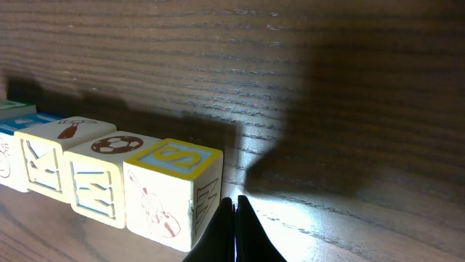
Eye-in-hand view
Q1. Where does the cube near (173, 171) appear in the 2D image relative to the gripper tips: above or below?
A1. Above

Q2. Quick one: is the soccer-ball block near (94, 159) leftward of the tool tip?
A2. Yes

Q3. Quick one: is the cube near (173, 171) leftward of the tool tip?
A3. Yes

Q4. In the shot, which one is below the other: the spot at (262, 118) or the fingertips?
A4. The fingertips

